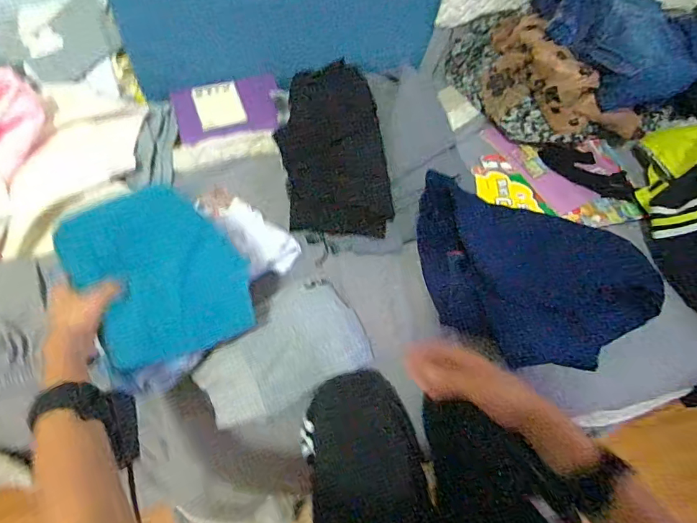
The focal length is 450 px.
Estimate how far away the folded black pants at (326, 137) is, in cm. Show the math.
Edge pixels: (341, 59), (372, 237)
Actual size ~ 29.2 cm
Size in pixels = sqrt((372 - 341)**2 + (237 - 59)**2) = 181 px
Distance = focal length * actual size / size in pixels = 450 * 29.2 / 181 = 72.6 cm
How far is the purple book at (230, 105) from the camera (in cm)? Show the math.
Edge pixels: (171, 103), (277, 85)
Actual size ~ 18.7 cm
Size in pixels = sqrt((277 - 171)**2 + (103 - 85)**2) = 108 px
Distance = focal length * actual size / size in pixels = 450 * 18.7 / 108 = 77.9 cm
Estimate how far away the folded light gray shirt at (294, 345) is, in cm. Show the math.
Edge pixels: (206, 393), (355, 311)
Actual size ~ 22.2 cm
Size in pixels = sqrt((355 - 206)**2 + (393 - 311)**2) = 170 px
Distance = focal length * actual size / size in pixels = 450 * 22.2 / 170 = 58.8 cm
